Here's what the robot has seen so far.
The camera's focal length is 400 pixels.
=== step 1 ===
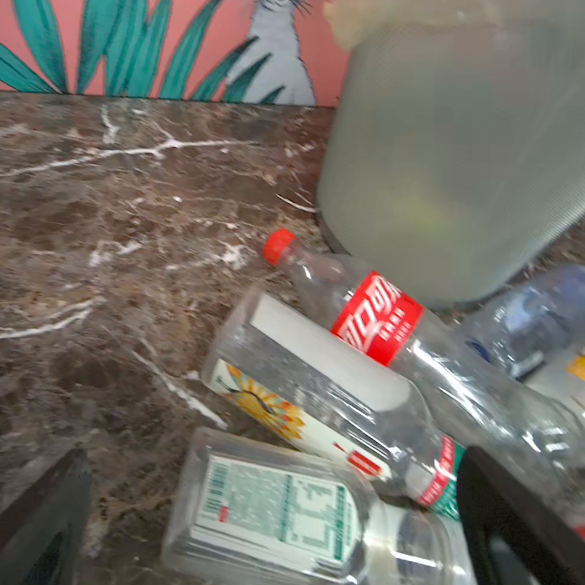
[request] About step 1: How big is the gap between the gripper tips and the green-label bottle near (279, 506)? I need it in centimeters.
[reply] Estimated at 12 cm.
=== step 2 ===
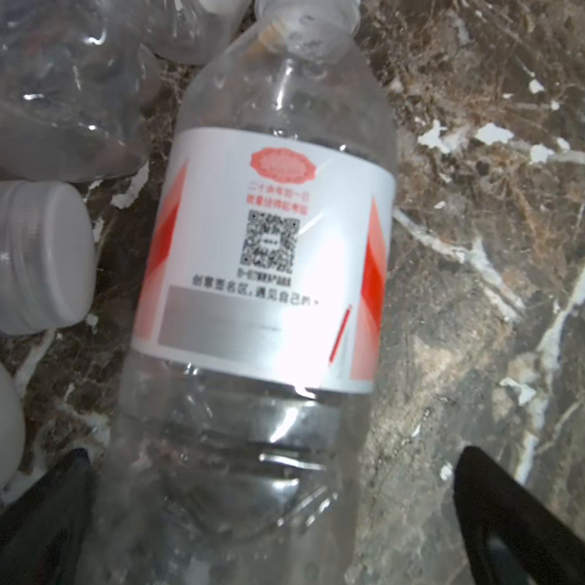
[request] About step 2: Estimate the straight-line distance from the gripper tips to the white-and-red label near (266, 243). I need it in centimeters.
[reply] 5 cm, roughly.
